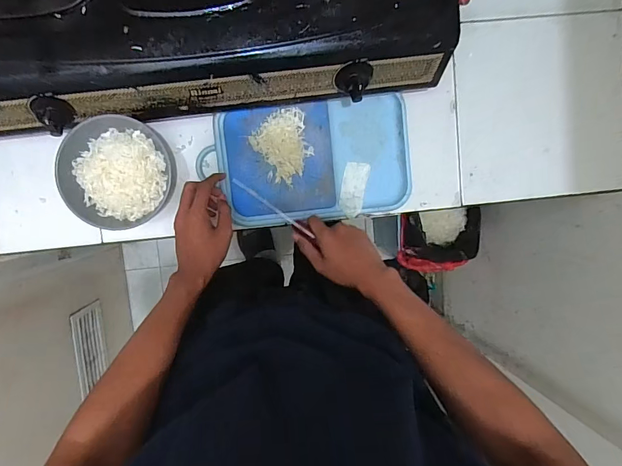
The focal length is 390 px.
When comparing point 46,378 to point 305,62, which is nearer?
point 305,62

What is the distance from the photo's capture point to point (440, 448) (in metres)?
0.309

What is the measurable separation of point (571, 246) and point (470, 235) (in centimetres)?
25.6

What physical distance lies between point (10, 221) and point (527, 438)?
2.416 feet

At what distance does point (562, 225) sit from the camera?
0.867 metres

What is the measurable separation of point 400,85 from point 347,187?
17.3cm

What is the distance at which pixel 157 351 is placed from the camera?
16.21 inches

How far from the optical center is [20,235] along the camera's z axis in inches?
23.07

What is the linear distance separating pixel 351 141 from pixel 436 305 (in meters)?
0.994

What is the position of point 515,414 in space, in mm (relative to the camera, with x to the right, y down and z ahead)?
(191, 171, 383)

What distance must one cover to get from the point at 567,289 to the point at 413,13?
2.349 ft

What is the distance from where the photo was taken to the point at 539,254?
3.103ft

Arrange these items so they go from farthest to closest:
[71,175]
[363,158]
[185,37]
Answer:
[363,158] > [71,175] > [185,37]

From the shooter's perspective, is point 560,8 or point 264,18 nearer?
point 264,18

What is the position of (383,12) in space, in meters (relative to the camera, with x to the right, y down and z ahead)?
(0.092, -0.285, 0.509)

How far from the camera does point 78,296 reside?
961 mm

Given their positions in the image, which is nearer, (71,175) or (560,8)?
(71,175)

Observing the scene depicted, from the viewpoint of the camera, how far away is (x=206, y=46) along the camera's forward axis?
1.594 ft

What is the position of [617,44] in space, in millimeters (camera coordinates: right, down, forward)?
(494, -307, 673)

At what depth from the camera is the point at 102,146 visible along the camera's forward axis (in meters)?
0.545

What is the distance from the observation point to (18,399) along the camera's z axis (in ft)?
2.336

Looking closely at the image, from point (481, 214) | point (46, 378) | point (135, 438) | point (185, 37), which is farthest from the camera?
point (481, 214)

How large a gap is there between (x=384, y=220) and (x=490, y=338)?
0.495 m
